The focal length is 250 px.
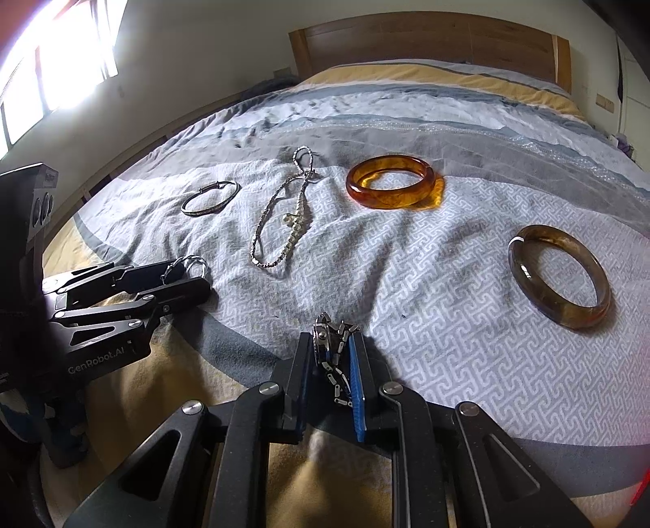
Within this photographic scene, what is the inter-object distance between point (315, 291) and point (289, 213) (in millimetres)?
82

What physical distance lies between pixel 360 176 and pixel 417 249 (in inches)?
4.08

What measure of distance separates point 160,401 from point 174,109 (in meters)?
1.79

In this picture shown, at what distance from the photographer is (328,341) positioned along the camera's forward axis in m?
0.11

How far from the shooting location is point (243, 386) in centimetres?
10.0

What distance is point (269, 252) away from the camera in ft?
0.52

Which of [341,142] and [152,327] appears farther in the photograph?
[341,142]

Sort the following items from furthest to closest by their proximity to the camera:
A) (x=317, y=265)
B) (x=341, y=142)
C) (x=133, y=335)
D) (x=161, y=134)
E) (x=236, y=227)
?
1. (x=161, y=134)
2. (x=341, y=142)
3. (x=236, y=227)
4. (x=317, y=265)
5. (x=133, y=335)

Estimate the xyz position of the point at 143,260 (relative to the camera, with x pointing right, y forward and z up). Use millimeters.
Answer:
(-172, 183, 15)

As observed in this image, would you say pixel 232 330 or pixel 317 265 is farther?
pixel 317 265

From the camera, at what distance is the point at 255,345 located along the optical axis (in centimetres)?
11.4

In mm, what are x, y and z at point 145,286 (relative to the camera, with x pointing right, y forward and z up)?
(-141, 153, -7)

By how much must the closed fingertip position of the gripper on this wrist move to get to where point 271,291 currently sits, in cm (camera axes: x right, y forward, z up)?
(-3.3, 0.7, 2.8)

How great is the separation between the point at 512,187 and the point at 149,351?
0.881 feet

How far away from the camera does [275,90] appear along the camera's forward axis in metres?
1.40

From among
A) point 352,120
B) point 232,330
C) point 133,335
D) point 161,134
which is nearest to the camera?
point 133,335

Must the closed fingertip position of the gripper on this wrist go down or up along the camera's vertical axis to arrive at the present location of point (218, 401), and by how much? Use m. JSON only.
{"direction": "down", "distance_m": 0.020}

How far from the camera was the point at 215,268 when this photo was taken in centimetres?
15.7

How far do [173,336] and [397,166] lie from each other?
0.22 meters

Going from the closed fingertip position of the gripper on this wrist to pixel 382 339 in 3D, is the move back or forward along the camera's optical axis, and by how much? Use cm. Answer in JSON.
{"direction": "back", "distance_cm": 2.5}

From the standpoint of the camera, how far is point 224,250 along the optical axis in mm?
168

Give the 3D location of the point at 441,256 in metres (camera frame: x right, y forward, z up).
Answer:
(0.059, 0.125, 0.011)

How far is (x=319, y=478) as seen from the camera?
70mm

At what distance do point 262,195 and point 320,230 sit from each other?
8.5 centimetres

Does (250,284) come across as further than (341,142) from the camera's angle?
No

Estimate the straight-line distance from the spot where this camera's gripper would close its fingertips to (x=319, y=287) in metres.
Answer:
0.03

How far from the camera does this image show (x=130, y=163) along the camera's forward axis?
3.319 feet
